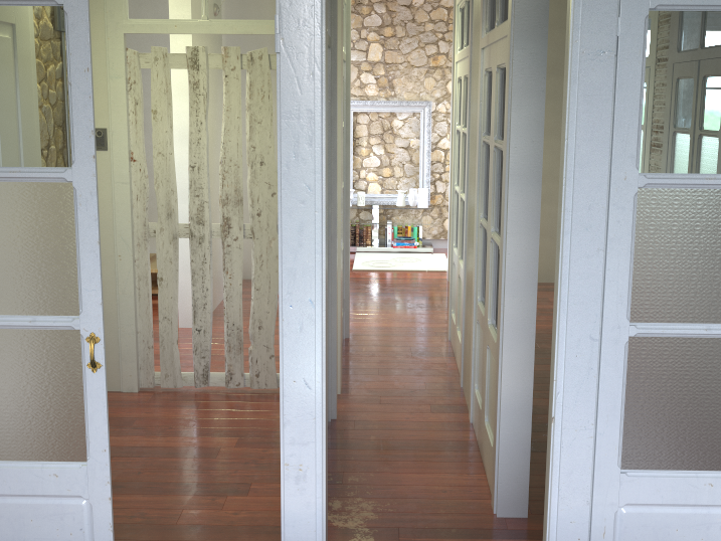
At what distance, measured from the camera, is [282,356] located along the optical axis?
2613 millimetres

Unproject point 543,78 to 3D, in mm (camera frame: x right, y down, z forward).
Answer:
(740, -775, 3581)

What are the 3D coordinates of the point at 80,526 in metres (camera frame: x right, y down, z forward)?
(-0.85, 0.78, 2.73)

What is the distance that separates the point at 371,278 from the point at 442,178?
224 centimetres

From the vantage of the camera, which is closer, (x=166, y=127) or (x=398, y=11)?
(x=166, y=127)

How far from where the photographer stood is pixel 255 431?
494 cm

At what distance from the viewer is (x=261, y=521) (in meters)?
3.90

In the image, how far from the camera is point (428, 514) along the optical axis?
3.97 metres

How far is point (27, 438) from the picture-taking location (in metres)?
2.68

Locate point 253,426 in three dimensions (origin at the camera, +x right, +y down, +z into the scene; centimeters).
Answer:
(-60, 88, 502)

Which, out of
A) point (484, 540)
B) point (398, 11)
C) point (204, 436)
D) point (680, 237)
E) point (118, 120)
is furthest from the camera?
point (398, 11)

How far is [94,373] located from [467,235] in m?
3.26

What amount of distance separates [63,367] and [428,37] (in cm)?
866

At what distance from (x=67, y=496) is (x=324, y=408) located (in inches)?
32.4

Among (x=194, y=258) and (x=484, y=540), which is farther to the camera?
(x=194, y=258)

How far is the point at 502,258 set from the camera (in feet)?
12.4

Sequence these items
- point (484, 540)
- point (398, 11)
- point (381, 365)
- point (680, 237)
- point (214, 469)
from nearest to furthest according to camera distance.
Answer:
point (680, 237), point (484, 540), point (214, 469), point (381, 365), point (398, 11)

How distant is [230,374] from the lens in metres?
5.60

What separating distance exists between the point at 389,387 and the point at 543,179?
3.89 metres

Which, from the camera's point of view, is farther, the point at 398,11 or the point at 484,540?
the point at 398,11

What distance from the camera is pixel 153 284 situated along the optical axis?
8523mm

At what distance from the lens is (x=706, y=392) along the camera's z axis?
2.60m

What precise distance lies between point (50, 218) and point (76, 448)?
70 centimetres
